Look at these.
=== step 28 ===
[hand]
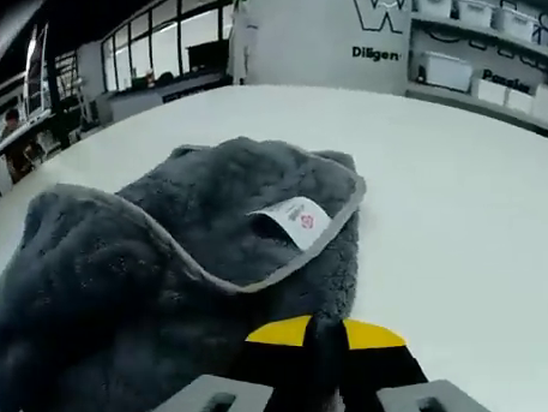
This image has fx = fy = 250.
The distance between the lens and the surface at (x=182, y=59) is 3.8 metres.
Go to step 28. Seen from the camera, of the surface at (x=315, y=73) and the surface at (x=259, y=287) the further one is the surface at (x=315, y=73).
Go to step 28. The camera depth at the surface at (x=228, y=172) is 0.2 metres.
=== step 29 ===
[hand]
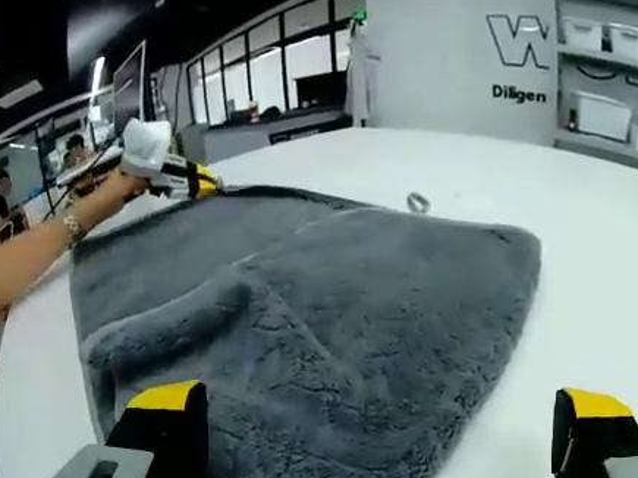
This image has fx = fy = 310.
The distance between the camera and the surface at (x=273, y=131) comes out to 2.3 metres.
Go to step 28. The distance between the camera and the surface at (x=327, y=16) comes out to 2.0 metres.
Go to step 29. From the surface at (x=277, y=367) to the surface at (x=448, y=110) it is 2.7 metres.
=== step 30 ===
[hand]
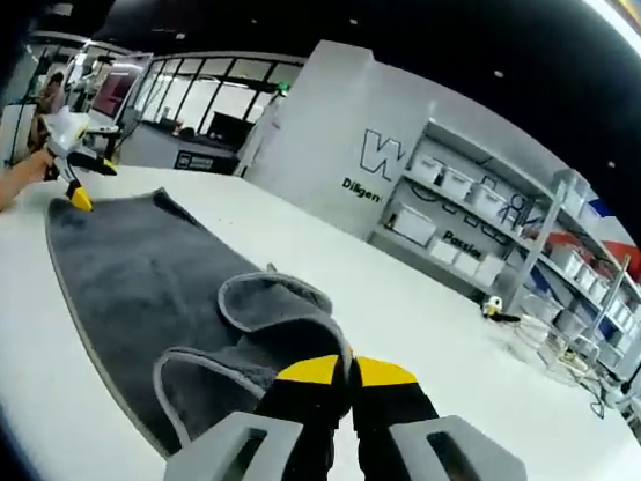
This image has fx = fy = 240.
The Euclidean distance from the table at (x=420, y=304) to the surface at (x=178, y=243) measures 0.6 metres.
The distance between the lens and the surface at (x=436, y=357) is 0.4 metres.
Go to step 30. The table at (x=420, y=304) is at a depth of 0.6 metres.
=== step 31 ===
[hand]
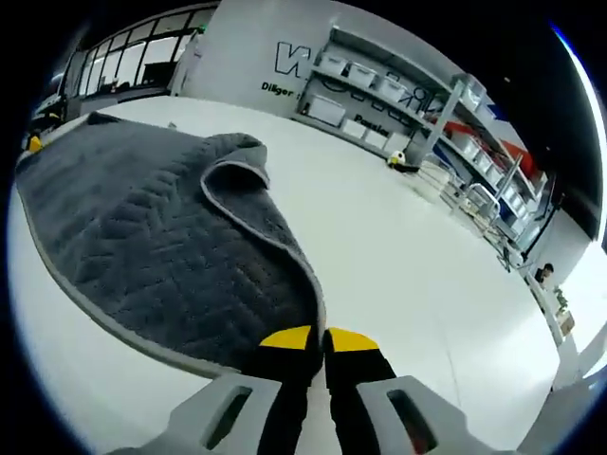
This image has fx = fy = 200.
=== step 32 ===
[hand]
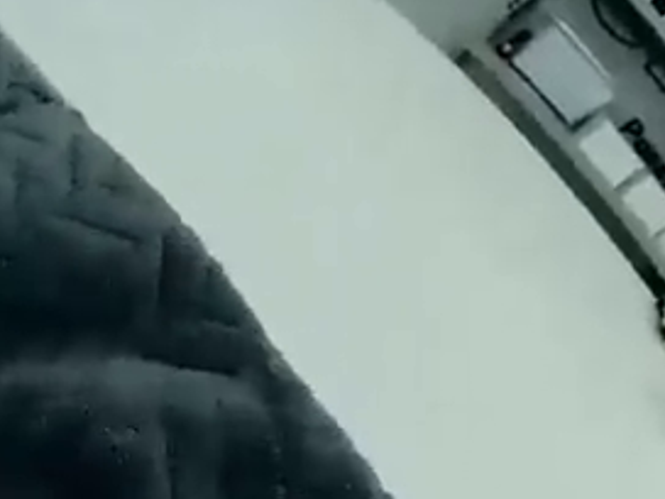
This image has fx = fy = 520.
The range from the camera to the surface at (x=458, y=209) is 0.4 metres.
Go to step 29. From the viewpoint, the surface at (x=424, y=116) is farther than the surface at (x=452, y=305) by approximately 2.3 metres.
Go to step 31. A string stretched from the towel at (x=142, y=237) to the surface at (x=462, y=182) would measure 3.0 metres.
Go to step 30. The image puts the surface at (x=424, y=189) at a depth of 2.5 metres.
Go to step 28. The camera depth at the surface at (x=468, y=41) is 1.4 metres.
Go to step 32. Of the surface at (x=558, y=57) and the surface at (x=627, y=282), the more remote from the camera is the surface at (x=558, y=57).
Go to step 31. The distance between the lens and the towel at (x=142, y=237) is 0.1 metres.
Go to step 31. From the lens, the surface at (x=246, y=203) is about 0.2 metres away.
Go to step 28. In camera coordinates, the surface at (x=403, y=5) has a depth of 1.6 metres.
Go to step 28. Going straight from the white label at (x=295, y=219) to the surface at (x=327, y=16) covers 2.7 metres.
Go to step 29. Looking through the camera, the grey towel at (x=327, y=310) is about 0.2 metres away.
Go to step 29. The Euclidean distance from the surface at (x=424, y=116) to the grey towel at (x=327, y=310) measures 2.7 metres.
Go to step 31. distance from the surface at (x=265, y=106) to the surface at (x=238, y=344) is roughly 2.8 metres
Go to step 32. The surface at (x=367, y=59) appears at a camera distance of 0.5 metres.
